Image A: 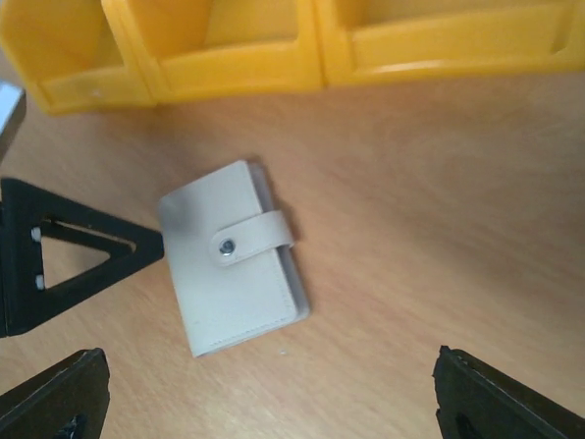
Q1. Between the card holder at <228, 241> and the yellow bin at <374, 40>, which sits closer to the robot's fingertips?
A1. The card holder

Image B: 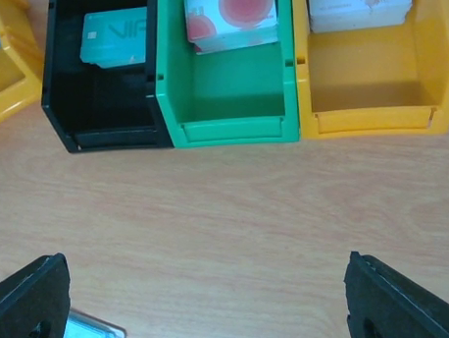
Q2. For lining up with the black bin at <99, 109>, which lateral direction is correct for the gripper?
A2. Left

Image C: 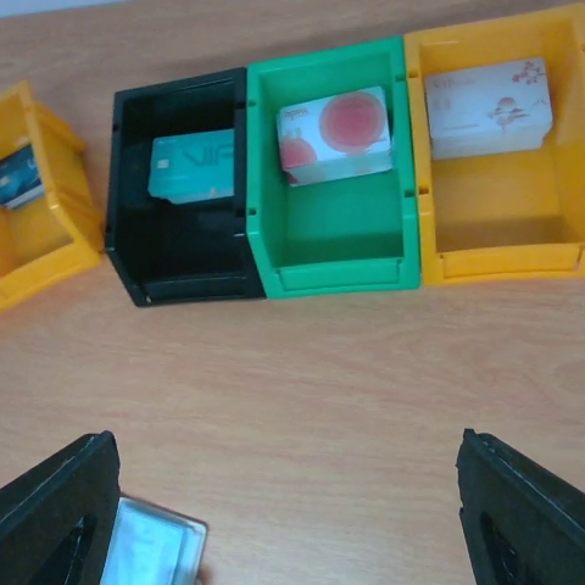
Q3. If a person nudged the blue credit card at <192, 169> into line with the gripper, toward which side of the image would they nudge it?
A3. Right

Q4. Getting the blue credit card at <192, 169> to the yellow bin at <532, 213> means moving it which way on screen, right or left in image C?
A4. Right

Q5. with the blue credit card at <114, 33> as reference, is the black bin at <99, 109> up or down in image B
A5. Down

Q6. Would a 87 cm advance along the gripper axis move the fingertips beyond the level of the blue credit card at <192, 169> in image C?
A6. Yes

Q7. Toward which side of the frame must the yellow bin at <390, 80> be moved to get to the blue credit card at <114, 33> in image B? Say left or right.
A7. Left

